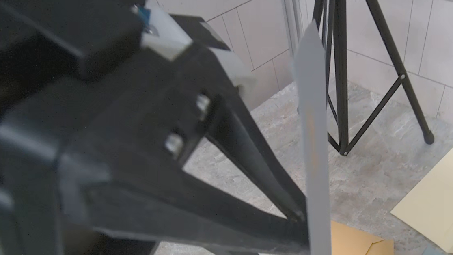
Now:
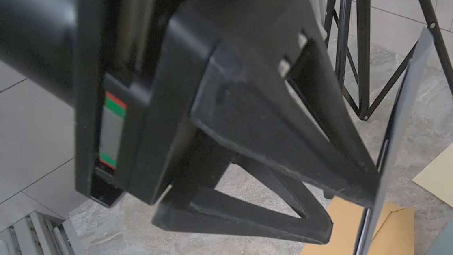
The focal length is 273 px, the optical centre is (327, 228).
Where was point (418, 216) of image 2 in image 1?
[397, 247]
